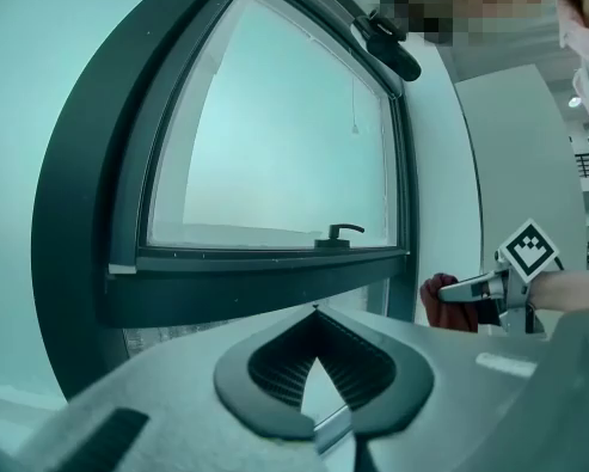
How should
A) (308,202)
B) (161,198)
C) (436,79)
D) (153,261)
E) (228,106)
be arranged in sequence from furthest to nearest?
(436,79) > (308,202) > (228,106) > (161,198) > (153,261)

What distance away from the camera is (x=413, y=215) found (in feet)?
2.136

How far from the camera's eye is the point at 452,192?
1.859ft

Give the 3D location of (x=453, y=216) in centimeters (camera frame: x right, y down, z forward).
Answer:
(63.6, -6.4, 56.9)

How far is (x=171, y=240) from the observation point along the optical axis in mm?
266

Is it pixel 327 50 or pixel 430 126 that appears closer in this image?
pixel 327 50

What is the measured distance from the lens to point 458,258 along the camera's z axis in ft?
1.826

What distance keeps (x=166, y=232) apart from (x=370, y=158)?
0.685m

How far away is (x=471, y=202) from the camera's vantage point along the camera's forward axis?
514 millimetres

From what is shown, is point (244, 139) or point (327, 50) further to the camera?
point (327, 50)

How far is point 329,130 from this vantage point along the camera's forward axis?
47.3cm

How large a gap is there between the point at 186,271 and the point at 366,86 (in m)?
0.940

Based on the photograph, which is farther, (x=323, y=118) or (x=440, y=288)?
(x=323, y=118)

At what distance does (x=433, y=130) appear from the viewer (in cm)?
59.6

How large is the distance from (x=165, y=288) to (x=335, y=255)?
0.317 m

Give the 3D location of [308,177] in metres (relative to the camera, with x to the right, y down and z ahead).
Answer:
(0.035, -0.146, 0.432)

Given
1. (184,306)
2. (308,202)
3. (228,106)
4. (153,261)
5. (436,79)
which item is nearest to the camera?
(153,261)

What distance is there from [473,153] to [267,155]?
808 mm

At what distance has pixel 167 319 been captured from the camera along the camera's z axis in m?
0.208

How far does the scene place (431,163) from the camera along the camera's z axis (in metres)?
0.616

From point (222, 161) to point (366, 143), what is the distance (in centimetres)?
54.4

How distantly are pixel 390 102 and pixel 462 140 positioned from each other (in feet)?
1.258

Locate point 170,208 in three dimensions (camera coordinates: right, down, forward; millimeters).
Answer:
(-202, -41, 263)
